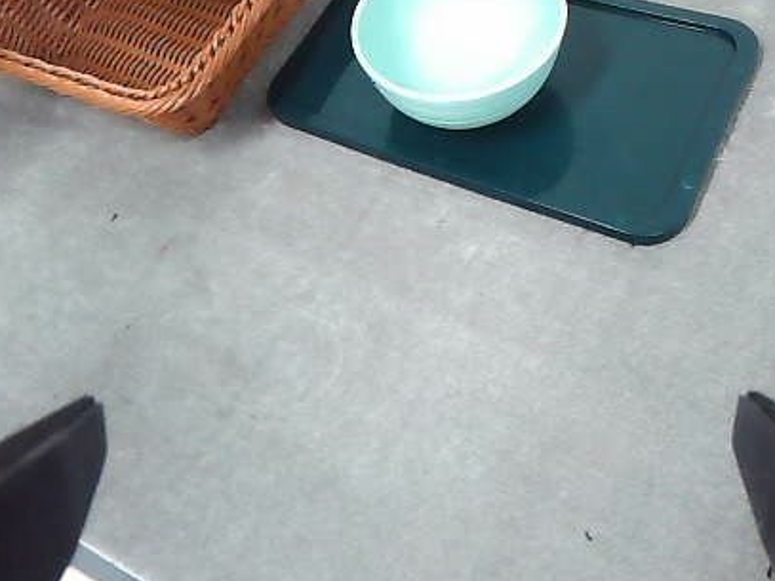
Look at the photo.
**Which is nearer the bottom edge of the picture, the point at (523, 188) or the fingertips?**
the fingertips

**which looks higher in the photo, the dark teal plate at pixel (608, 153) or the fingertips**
the dark teal plate at pixel (608, 153)

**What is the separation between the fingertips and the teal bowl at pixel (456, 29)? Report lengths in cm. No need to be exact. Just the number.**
42

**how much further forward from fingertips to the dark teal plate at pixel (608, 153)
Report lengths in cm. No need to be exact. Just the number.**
35

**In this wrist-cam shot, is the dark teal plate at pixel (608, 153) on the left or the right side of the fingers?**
right

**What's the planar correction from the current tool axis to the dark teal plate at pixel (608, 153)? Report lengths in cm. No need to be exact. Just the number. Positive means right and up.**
11, -7

